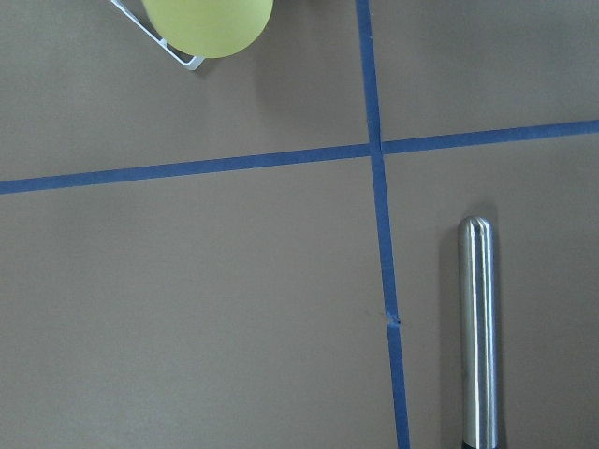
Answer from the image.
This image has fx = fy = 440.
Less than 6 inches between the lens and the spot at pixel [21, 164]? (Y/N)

N

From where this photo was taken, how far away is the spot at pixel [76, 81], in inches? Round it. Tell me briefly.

Around 13 inches.

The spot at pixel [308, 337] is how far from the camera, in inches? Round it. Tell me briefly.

14 inches from the camera.

